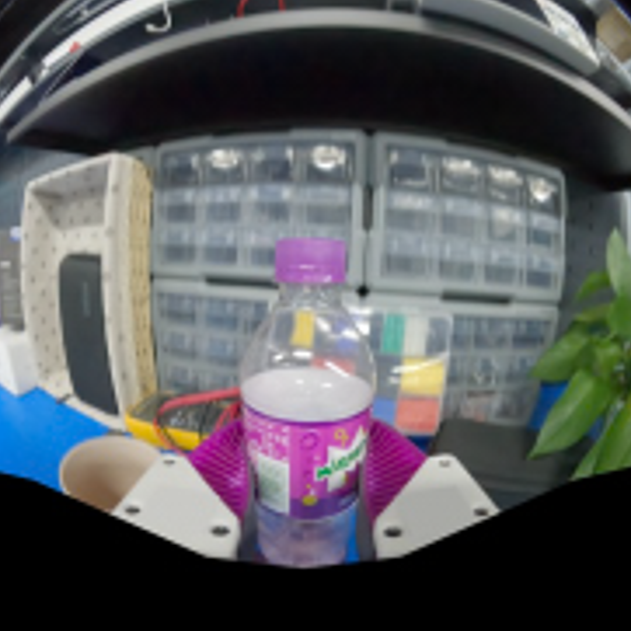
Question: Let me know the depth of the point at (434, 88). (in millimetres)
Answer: Around 256 mm.

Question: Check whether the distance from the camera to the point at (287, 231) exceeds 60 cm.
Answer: no

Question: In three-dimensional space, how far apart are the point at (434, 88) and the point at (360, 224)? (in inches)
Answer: Estimated: 8 in.

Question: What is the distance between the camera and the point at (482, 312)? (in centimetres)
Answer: Somewhere near 33 cm.

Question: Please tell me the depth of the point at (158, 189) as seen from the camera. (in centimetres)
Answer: Approximately 34 cm.

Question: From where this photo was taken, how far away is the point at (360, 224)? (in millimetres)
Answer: It's roughly 325 mm from the lens.

